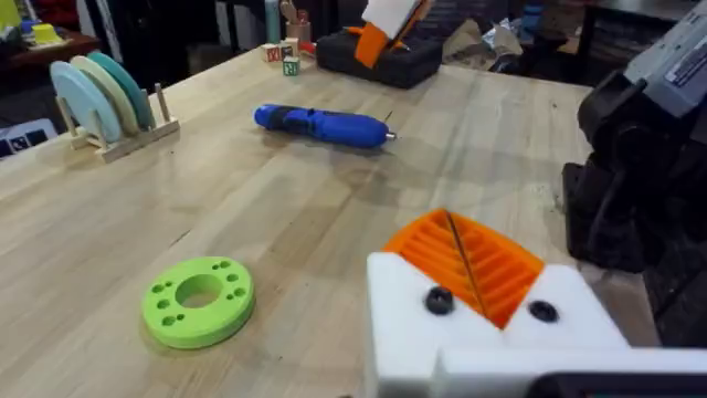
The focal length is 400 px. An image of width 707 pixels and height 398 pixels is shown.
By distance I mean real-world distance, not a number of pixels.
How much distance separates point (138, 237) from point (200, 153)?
0.18 m

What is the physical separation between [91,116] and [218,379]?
0.41m

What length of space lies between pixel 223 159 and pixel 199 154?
0.04 meters

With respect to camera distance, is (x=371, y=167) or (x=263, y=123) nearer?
(x=371, y=167)

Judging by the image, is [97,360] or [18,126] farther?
[18,126]

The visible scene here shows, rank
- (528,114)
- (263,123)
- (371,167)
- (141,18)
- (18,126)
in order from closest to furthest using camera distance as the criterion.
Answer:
(371,167), (263,123), (528,114), (18,126), (141,18)

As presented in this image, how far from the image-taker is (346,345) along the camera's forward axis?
0.33 metres

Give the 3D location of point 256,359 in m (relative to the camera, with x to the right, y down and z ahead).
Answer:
(-0.072, 0.121, 0.311)

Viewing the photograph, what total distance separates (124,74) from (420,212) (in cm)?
42.9

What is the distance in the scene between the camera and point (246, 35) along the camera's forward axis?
2575 mm

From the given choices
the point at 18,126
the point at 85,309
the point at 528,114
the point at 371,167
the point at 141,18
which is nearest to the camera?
the point at 85,309

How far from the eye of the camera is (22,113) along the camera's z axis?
137.9 cm

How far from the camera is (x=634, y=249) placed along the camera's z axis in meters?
0.41

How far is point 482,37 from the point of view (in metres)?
1.63

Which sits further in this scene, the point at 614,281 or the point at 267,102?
the point at 267,102

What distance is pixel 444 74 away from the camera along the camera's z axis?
2.915 ft

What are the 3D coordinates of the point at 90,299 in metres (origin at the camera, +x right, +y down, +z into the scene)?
(-0.229, 0.084, 0.354)

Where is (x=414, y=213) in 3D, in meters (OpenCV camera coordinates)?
(0.075, 0.013, 0.470)

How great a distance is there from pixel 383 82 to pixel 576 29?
5.068ft

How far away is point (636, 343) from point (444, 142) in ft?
1.20

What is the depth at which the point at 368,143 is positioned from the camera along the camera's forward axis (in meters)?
0.57

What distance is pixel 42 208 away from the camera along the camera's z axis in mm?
455

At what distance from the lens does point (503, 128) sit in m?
0.67
